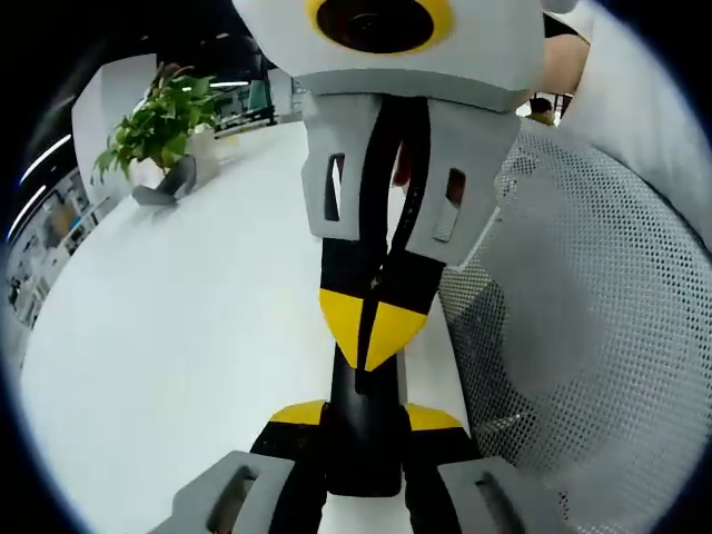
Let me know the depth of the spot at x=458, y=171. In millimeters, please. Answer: 70
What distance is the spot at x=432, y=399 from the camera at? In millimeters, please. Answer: 128
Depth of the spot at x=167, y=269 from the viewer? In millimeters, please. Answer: 209
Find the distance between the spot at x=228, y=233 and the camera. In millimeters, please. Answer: 253
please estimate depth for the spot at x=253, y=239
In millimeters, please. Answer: 240
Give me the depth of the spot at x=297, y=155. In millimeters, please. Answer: 489
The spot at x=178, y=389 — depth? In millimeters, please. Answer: 119
